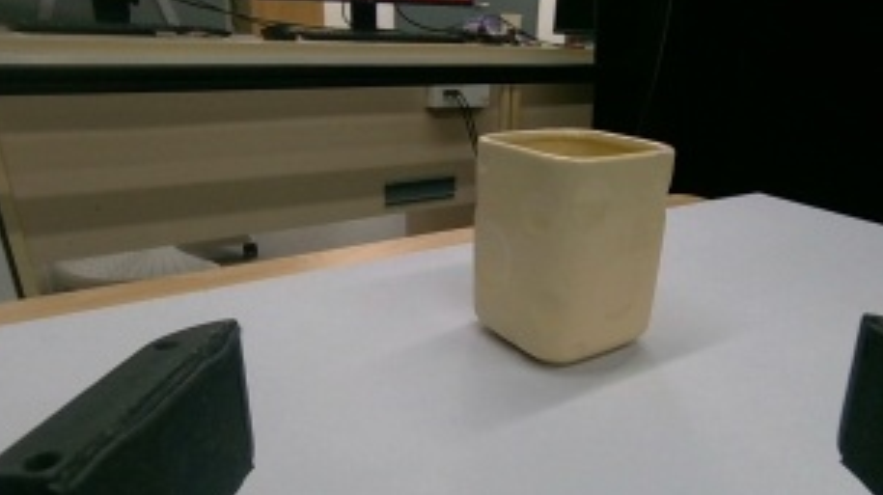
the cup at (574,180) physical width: 0.096 meters
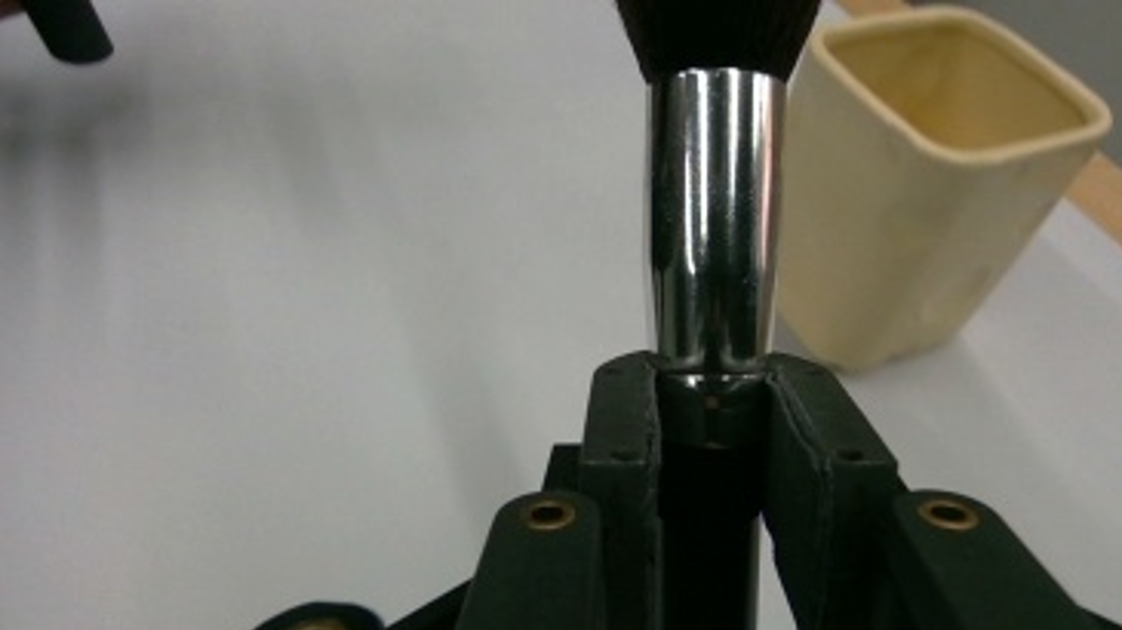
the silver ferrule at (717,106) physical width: 0.016 meters
